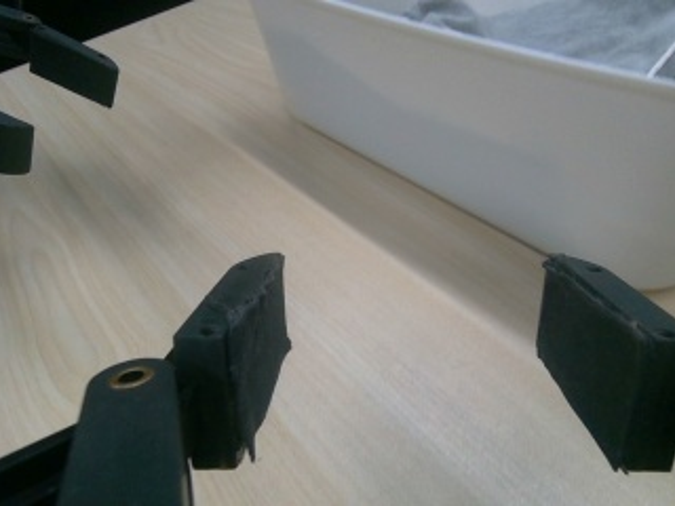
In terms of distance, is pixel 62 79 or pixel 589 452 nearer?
pixel 589 452

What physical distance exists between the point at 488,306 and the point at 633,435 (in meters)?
0.122

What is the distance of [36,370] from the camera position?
0.677ft

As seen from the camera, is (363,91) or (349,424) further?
(363,91)

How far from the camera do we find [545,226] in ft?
0.598

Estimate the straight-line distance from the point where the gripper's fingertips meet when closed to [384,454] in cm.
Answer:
7.5

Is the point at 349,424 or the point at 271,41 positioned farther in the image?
the point at 271,41

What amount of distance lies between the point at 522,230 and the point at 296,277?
0.343 feet

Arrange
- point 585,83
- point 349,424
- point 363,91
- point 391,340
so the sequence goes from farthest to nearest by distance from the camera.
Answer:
point 363,91
point 391,340
point 349,424
point 585,83

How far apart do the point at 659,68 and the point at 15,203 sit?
14.17 inches

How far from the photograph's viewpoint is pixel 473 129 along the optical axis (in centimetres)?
17.6

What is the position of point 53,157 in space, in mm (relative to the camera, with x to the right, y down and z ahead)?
(-195, -66, 329)

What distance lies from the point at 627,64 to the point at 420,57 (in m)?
0.121

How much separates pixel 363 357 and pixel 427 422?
3.6 cm

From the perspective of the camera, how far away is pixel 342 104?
242 millimetres

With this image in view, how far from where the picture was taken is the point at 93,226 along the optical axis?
0.268 m

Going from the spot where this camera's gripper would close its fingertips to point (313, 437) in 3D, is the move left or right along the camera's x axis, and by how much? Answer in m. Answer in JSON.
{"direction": "left", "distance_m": 0.025}

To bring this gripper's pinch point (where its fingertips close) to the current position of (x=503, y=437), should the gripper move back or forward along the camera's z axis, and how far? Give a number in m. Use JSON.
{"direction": "forward", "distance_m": 0.040}

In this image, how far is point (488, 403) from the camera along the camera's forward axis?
0.527 feet

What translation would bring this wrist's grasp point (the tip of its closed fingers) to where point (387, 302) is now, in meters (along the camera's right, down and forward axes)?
(0.005, 0.013, 0.087)

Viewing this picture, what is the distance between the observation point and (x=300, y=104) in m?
0.282

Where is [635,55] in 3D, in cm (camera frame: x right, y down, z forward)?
(14.9, -9.9, 21.7)

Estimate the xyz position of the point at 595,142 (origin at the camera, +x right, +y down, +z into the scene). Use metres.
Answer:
(0.081, -0.035, 0.137)

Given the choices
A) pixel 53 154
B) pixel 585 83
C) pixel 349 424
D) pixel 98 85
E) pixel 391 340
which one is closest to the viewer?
pixel 585 83

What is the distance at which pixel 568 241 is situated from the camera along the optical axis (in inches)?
7.00

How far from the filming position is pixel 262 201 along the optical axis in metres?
0.259

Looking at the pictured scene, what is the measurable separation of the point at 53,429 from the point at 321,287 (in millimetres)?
119
